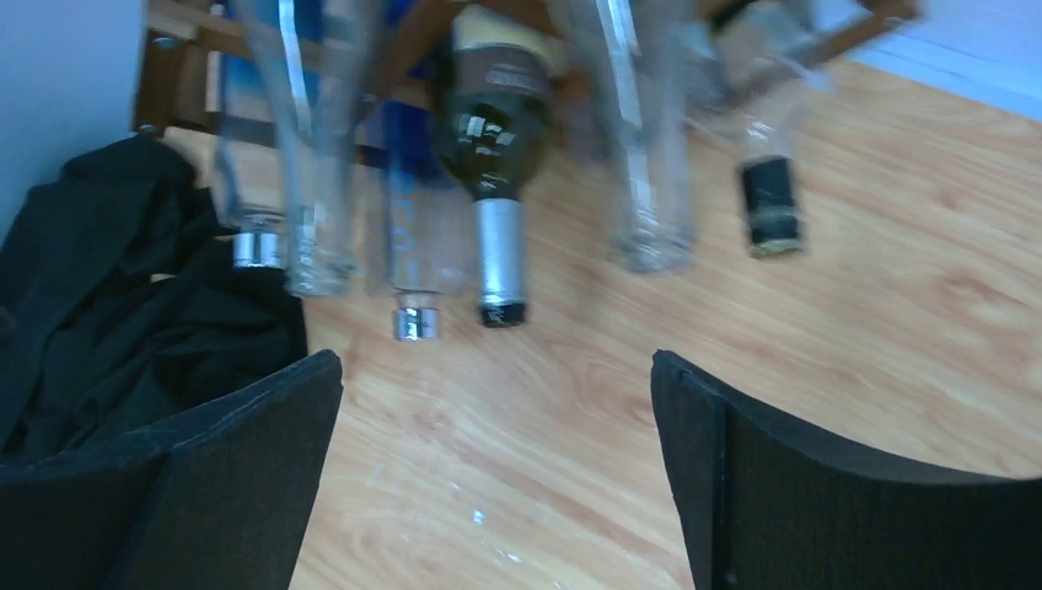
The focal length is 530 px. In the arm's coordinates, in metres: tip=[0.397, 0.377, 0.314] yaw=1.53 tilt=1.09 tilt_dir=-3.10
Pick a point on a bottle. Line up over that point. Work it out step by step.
Bottle: pixel (493, 62)
Where the gripper would land: (561, 394)
Offset right in the image: about -0.021 m
Offset up in the image: about 0.167 m
Image right, in the arm's axes = (cos(yaw), sin(yaw)) = (cos(1.53), sin(1.53)) = (0.041, 0.999)
Image up, in the arm's axes = (-sin(yaw), cos(yaw)) = (-0.999, 0.041)
Move = offset right * image right + offset up * image up = -0.021 * (0.041, 0.999) + 0.167 * (-0.999, 0.041) = (-0.168, -0.014) m
Goal = tip + move = (0.397, 0.377) + (-0.168, -0.014) = (0.229, 0.363) m
Distance to move = sqrt((-0.168)^2 + (-0.014)^2) = 0.169 m
Already lined up (within 0.02 m)? 0.169 >= 0.02, so no
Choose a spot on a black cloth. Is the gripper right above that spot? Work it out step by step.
Black cloth: pixel (128, 347)
Where the gripper would land: (561, 394)
Offset right in the image: about -0.350 m
Offset up in the image: about 0.036 m
Image right, in the arm's axes = (cos(yaw), sin(yaw)) = (cos(1.53), sin(1.53)) = (0.041, 0.999)
Image up, in the arm's axes = (-sin(yaw), cos(yaw)) = (-0.999, 0.041)
Move = offset right * image right + offset up * image up = -0.350 * (0.041, 0.999) + 0.036 * (-0.999, 0.041) = (-0.050, -0.348) m
Goal = tip + move = (0.397, 0.377) + (-0.050, -0.348) = (0.347, 0.029) m
Distance to move = sqrt((-0.050)^2 + (-0.348)^2) = 0.352 m
Lined up (within 0.02 m)? 0.352 >= 0.02, so no
